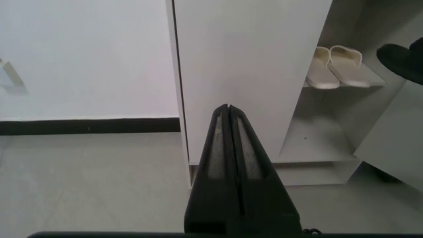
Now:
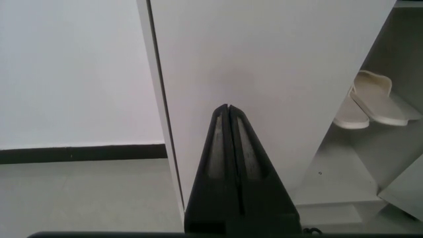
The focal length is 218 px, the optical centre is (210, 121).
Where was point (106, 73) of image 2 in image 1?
[125, 51]
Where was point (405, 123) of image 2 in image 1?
[368, 85]
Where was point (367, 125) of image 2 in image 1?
[337, 86]
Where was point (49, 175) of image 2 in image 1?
[70, 144]
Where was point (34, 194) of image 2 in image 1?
[58, 159]
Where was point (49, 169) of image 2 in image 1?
[69, 140]
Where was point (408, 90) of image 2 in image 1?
[374, 63]
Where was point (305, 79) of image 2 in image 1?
[283, 38]
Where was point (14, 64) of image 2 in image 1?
[48, 42]
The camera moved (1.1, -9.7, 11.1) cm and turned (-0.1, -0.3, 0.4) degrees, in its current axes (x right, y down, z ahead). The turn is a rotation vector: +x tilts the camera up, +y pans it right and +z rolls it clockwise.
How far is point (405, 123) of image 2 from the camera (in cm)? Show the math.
In image 1: (368, 85)
Lens distortion: small
Without the rotation = (368, 85) rotated by (0.1, 0.3, -0.4) degrees = (370, 83)
Shift in y = 83 − 123 = -40 px
Pixels from centre = 83 − 121 = -38 px
Depth = (focal length × move down − pixels from centre × move ahead) / shift = (218 × (-9.7) − (-38) × 11.1) / (-40) = (-2114.6 − (-421.8)) / (-40) = -1692.8 / (-40) = 42.3 cm
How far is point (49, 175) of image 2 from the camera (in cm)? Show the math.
In image 1: (70, 144)
Lens distortion: small
Without the rotation = (70, 144) rotated by (0.1, 0.3, -0.4) degrees = (72, 145)
Shift in y = 145 − 175 = -30 px
Pixels from centre = 145 − 121 = 24 px
Depth = (focal length × move down − pixels from centre × move ahead) / shift = (218 × (-9.7) − 24 × 11.1) / (-30) = (-2114.6 − 266.4) / (-30) = -2381 / (-30) = 79.4 cm
